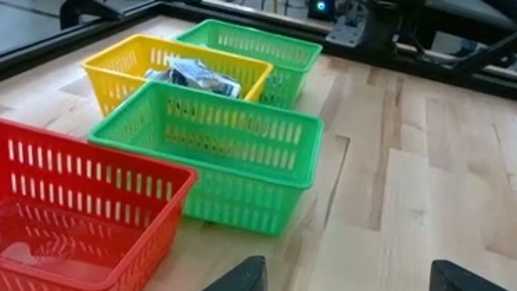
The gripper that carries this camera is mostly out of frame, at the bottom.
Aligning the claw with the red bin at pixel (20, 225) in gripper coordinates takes 22 cm to the left and 7 cm down.
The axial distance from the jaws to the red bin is 19 cm.
